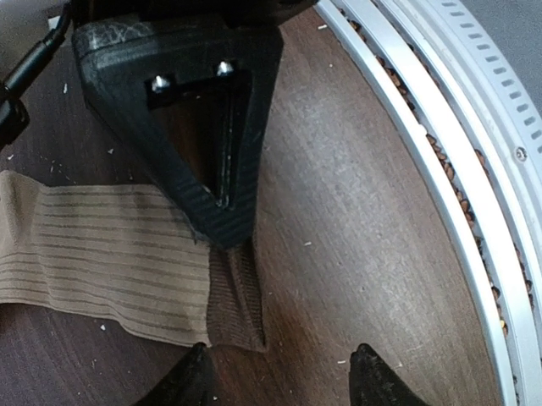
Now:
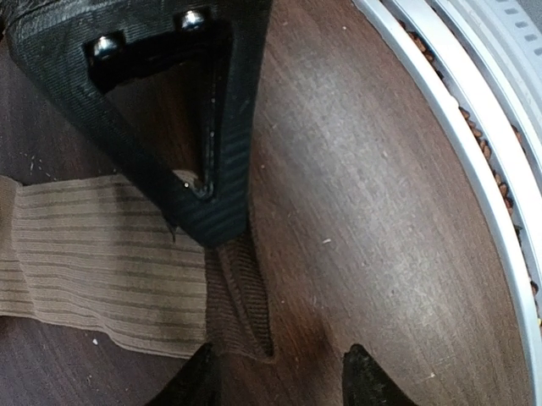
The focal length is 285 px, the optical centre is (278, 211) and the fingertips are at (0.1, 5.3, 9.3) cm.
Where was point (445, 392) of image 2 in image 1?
[412, 381]
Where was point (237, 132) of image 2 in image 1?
[250, 156]
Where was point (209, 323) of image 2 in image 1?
[209, 316]
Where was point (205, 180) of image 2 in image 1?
[220, 194]
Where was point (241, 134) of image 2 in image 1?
[253, 158]
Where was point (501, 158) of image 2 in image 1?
[463, 178]
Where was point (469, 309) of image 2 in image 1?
[432, 307]
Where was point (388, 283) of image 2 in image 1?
[359, 281]
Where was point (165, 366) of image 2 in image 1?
[167, 352]
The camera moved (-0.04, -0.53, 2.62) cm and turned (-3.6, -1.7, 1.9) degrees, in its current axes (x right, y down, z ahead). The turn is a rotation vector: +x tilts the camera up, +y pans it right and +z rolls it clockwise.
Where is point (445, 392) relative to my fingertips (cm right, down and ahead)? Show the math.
In image 1: (412, 381)
Lens distortion: too large to triangulate
Depth ≈ 10.6 cm
Right of the camera ≈ 8.3 cm
Down from the camera ≈ 9.0 cm
From the fingertips = (right, down, depth) - fingertips = (8.3, 9.0, 10.6) - (0.1, 5.3, 9.3) = (8.2, 3.7, 1.3) cm
Between the fingers? no
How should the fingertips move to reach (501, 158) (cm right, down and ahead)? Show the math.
In image 1: (463, 178)
Lens distortion: too large to triangulate
Depth ≈ 11.3 cm
Right of the camera ≈ 11.4 cm
Down from the camera ≈ -2.7 cm
From the fingertips = (right, down, depth) - fingertips = (11.4, -2.7, 11.3) - (0.1, 5.3, 9.3) = (11.3, -8.0, 2.0) cm
Between the fingers? no
